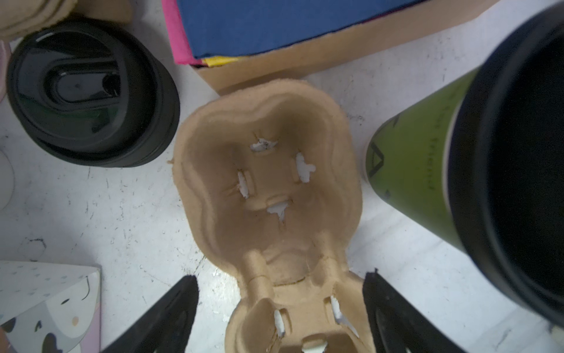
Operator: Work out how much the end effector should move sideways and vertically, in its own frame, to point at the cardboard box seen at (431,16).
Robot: right 9.3 cm / up 11.4 cm
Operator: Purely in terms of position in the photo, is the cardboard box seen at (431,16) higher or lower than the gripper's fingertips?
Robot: higher
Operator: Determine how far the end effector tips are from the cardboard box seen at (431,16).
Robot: 17.1 cm
